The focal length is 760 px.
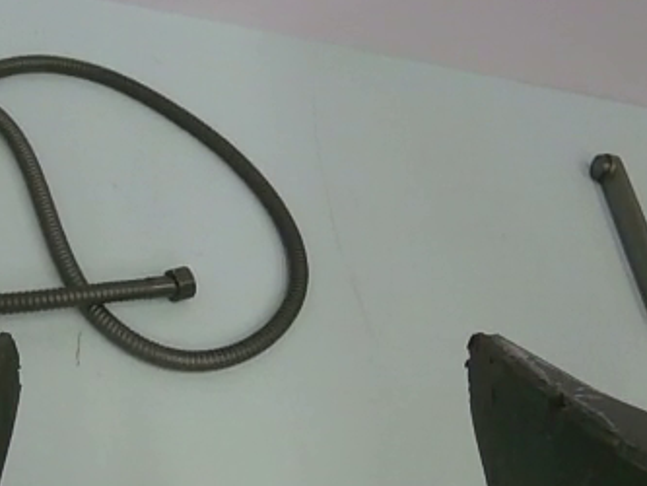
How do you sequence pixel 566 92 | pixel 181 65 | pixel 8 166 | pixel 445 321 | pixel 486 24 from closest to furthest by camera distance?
pixel 8 166, pixel 445 321, pixel 181 65, pixel 486 24, pixel 566 92

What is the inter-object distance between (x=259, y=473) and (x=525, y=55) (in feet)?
1.80

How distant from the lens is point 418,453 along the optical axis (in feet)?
1.61

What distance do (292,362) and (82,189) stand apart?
19.9 centimetres

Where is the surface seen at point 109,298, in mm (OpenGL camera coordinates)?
(-137, -35, -474)

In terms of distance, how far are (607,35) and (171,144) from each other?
1.548 feet

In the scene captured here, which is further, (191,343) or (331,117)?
(331,117)

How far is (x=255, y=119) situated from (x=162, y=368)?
0.27 meters

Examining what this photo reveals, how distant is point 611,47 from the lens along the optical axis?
32.08 inches

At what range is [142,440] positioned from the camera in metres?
0.43

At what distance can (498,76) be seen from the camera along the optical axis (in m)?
0.83

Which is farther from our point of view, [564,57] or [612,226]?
[564,57]

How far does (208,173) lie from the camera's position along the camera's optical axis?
1.957 feet

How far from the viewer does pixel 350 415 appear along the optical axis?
0.49 m

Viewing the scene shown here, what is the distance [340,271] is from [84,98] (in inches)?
9.96

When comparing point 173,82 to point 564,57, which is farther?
point 564,57

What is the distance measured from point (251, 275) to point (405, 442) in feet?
0.51

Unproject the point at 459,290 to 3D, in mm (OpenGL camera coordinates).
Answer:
(104, -37, -602)

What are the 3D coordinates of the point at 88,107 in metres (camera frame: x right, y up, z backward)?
(-0.190, 0.109, -0.601)

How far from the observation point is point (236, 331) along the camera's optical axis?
507 millimetres

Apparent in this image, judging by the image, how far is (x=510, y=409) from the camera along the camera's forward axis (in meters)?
0.13

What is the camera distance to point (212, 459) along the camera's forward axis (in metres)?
0.44

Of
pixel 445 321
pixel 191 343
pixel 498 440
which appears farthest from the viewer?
pixel 445 321
